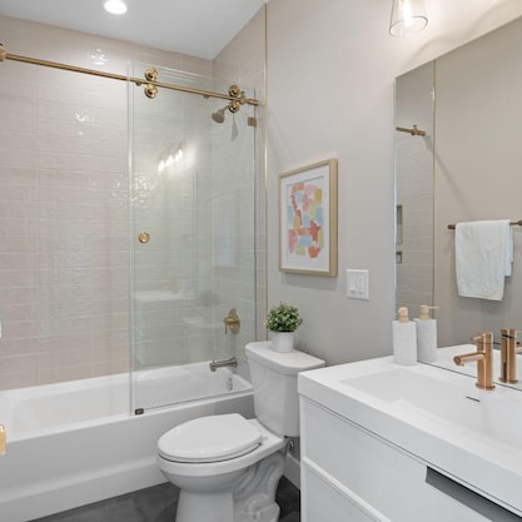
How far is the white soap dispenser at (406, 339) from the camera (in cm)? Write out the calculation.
Endpoints: (404, 306), (405, 365)
Actual size ≈ 21.3 cm
Size in the image = √((405 - 404)² + (365 - 306)²) = 59 px
Focal length ≈ 390 px
Distance from the camera = focal length · actual size / size in the image = 390 · 21.3 / 59 = 140.8 cm
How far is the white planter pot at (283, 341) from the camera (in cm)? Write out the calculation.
Endpoints: (269, 341), (294, 341)
Actual size ≈ 12.5 cm
Size in the image = 294 - 269 = 25 px
Distance from the camera = focal length · actual size / size in the image = 390 · 12.5 / 25 = 195.0 cm
